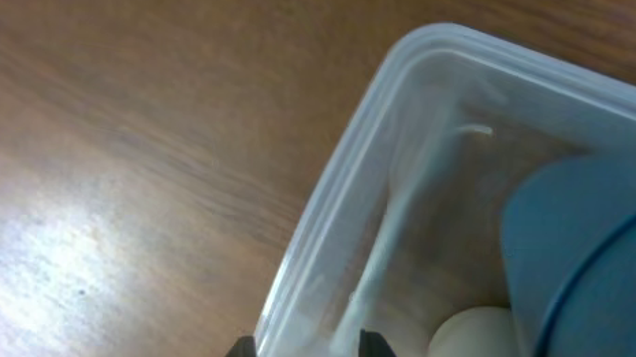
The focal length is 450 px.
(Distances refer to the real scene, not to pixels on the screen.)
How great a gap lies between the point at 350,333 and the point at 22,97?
0.983 ft

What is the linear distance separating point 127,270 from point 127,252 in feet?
0.044

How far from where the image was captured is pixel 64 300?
332mm

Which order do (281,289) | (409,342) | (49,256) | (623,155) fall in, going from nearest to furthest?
1. (281,289)
2. (623,155)
3. (409,342)
4. (49,256)

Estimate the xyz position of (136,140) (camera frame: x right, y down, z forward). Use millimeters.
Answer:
(-128, -27, 305)

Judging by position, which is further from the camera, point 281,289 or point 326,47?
point 326,47

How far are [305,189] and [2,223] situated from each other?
0.856 ft

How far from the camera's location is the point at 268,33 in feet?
0.903

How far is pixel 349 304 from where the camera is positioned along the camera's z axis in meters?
0.270

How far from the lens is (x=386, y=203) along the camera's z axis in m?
0.261

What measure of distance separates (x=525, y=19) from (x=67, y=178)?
319 millimetres

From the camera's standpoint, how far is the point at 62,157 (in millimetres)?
324

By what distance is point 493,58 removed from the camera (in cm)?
15.5

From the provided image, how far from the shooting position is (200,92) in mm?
290

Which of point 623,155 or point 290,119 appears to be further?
point 290,119

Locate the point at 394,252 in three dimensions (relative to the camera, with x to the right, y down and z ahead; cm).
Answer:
(4.4, 4.3, 26.0)

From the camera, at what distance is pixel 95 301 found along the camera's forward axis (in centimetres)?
32.4
